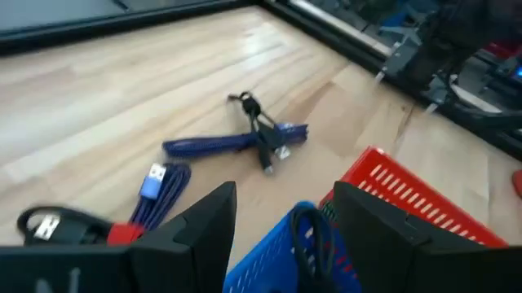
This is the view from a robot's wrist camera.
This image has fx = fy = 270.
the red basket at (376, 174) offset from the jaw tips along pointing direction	143 millimeters.
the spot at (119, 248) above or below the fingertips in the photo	Below.
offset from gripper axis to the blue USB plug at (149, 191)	Left by 100 millimeters and down by 47 millimeters.
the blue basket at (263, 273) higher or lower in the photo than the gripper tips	Lower.
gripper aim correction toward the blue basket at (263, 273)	Left by 10 millimeters and down by 99 millimeters.
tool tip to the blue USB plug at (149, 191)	140 millimeters.
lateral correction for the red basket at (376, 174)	Right.
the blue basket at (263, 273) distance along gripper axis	56 millimeters.
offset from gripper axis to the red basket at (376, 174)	Right by 103 millimeters and down by 58 millimeters.
